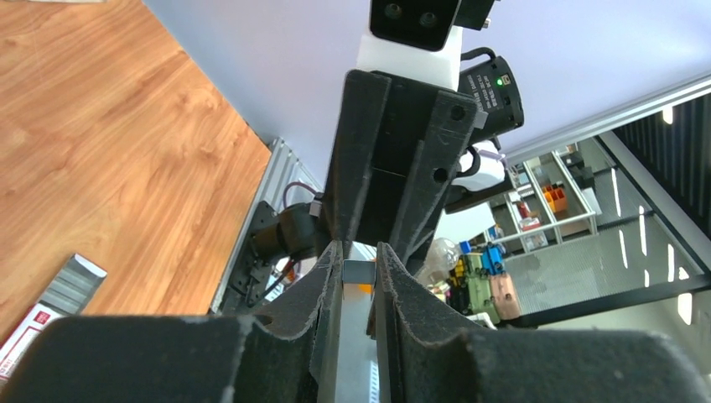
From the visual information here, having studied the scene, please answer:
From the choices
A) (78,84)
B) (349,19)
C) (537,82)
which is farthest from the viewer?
(537,82)

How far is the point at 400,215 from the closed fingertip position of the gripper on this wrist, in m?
0.038

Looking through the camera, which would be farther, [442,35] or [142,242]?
[142,242]

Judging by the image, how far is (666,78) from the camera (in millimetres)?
712

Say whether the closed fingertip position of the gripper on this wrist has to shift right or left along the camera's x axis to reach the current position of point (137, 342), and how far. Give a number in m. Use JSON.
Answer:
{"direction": "left", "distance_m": 0.019}

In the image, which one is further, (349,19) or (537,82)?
(537,82)

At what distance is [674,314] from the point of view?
11.639 feet

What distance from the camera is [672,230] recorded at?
390.5 cm

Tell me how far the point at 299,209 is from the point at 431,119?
431 mm

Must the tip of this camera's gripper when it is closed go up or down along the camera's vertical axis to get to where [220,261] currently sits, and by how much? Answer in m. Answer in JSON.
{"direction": "down", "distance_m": 0.071}

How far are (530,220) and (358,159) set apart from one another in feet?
15.381

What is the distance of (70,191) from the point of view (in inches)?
15.95

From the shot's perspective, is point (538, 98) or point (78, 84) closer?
point (78, 84)

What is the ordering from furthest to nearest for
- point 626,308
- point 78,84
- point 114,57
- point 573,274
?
point 573,274 > point 626,308 > point 114,57 > point 78,84

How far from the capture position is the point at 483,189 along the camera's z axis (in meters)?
0.530

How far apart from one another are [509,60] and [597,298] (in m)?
4.052

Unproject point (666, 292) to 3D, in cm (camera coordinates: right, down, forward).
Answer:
(306.9, 88.3, 361.5)

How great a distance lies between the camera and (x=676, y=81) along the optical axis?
28.16 inches

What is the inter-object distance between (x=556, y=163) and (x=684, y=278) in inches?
70.37

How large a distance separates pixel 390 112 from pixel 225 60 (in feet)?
2.180

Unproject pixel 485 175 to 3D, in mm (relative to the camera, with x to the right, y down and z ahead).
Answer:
(162, -39, 473)

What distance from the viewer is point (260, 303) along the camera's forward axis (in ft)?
1.968

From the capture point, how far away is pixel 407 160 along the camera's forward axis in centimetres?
20.0

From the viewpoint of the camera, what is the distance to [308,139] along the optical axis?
34.10 inches

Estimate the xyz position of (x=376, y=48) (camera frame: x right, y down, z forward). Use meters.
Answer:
(0.007, -0.084, 0.194)

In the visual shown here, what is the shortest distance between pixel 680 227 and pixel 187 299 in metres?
4.994

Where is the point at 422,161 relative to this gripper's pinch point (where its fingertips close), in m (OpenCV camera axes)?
(0.031, -0.039, 0.031)
